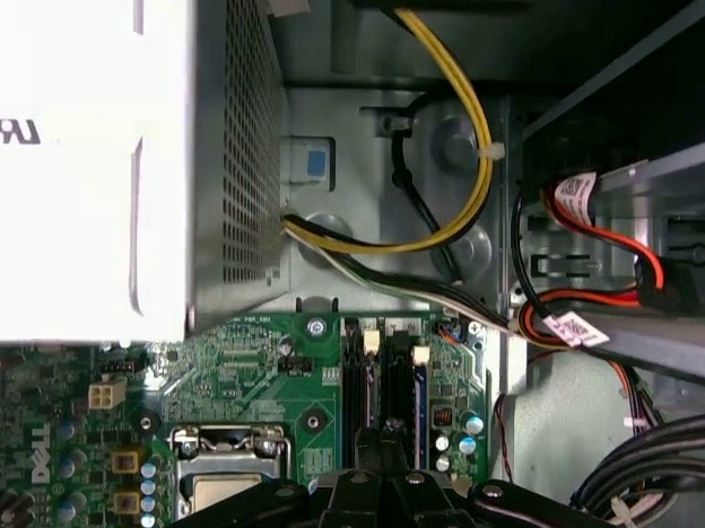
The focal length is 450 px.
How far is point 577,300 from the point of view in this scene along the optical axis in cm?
16.5

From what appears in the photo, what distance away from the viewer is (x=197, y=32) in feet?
0.21

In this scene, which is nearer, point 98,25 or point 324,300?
point 98,25

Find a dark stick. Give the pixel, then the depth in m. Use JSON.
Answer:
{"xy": [390, 374], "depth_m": 0.196}

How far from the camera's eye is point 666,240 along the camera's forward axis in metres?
0.22

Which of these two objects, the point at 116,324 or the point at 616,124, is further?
the point at 616,124

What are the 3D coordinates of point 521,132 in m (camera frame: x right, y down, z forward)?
(0.082, -0.064, 0.217)

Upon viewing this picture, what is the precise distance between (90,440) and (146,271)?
18.0 centimetres

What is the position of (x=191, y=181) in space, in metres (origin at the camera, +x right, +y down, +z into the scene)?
(-0.023, -0.012, 0.063)

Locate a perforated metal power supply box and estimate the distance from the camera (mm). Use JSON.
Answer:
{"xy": [233, 154], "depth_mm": 91}

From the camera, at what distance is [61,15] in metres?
0.06

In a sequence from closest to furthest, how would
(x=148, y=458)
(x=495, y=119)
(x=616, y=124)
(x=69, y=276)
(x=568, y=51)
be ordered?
1. (x=69, y=276)
2. (x=616, y=124)
3. (x=568, y=51)
4. (x=148, y=458)
5. (x=495, y=119)

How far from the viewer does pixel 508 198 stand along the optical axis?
218mm

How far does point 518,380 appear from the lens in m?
0.21

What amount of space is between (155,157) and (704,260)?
256 millimetres

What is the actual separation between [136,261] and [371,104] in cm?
18.0

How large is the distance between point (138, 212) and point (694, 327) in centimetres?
13.8

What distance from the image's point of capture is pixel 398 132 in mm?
217

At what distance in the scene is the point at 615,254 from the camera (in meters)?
0.22
